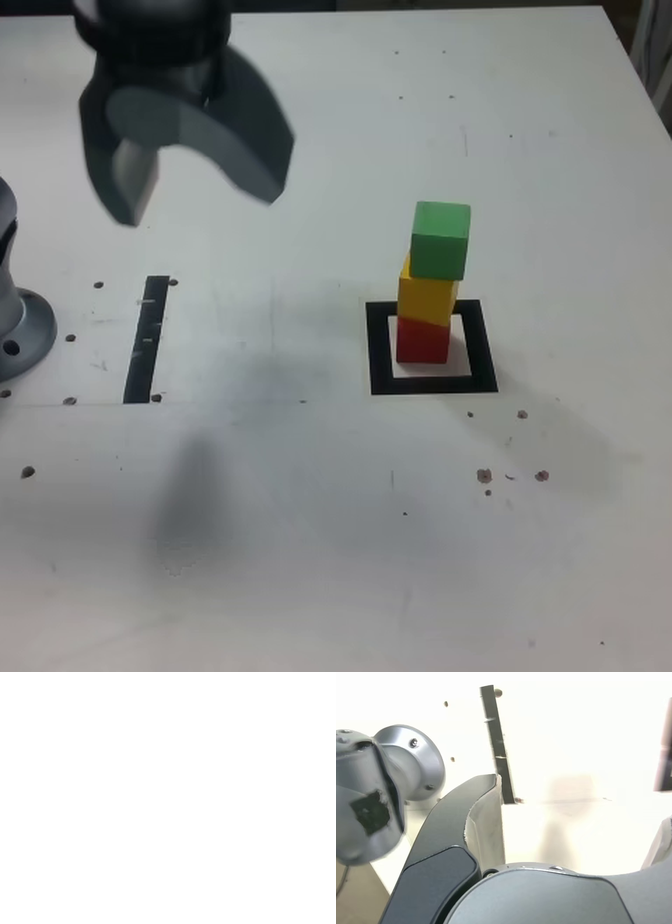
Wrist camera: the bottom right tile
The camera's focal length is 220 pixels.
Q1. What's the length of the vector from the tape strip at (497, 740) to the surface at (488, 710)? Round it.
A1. 0.04 m

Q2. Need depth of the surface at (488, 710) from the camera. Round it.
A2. 0.25 m

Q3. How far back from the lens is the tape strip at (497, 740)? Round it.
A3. 0.26 m

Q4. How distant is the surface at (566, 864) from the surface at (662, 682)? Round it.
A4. 0.26 m

